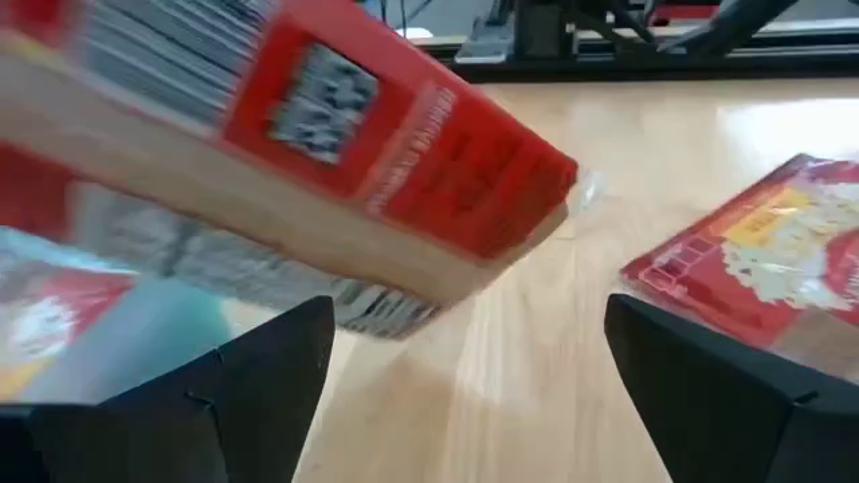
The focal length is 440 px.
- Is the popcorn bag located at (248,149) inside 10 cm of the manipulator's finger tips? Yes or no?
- Yes.
